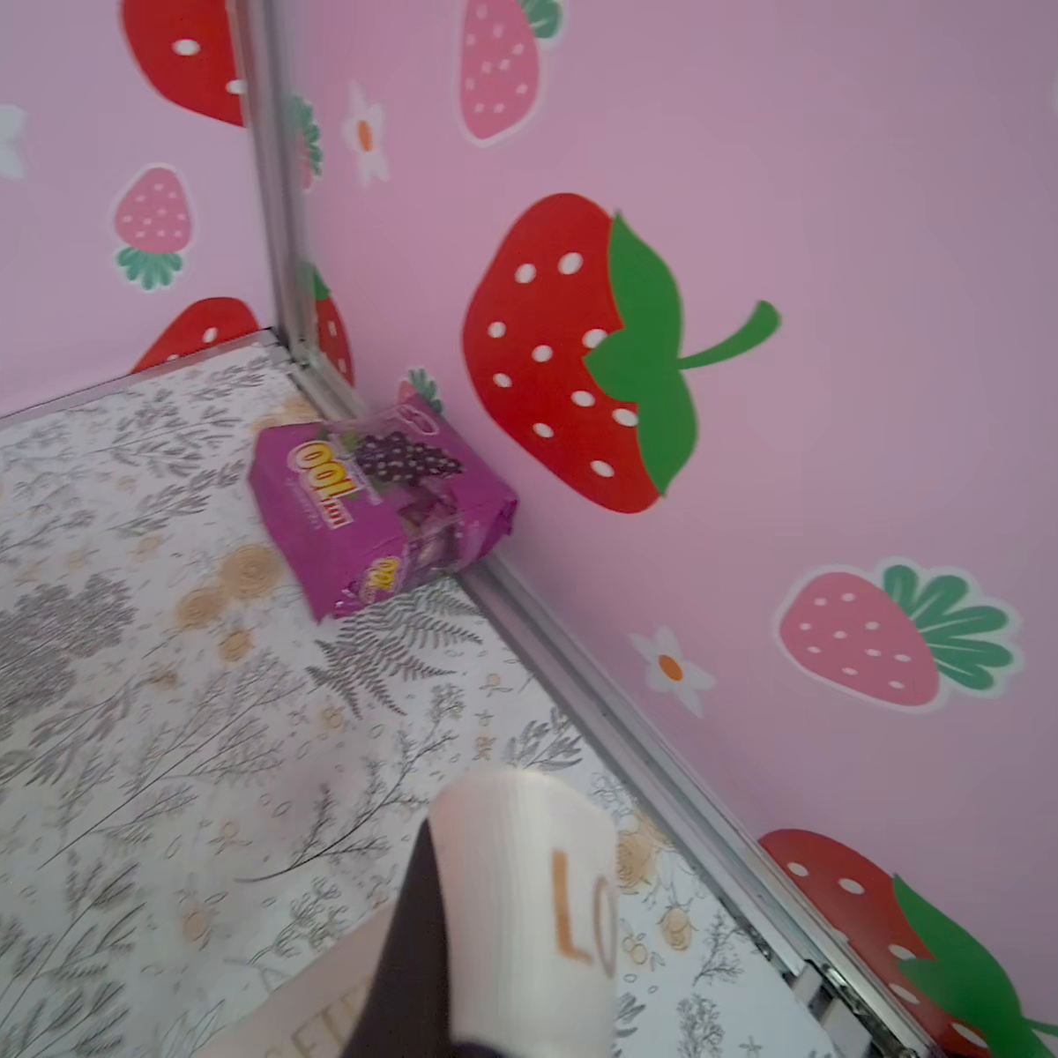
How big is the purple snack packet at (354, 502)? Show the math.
Physical span ≈ 15.9 cm
Edge pixels: (272, 536), (474, 453)
Apparent span = √((474 - 272)² + (536 - 453)²) = 218 px
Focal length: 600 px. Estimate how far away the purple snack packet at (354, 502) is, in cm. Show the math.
Depth = focal length · physical span / apparent span = 600 · 15.9 / 218 = 43.8 cm
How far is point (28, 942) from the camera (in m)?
0.292
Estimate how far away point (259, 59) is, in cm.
45.6
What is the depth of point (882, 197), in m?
0.199
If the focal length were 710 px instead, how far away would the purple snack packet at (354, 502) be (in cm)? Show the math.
Depth = focal length · physical span / apparent span = 710 · 15.9 / 218 = 51.8 cm
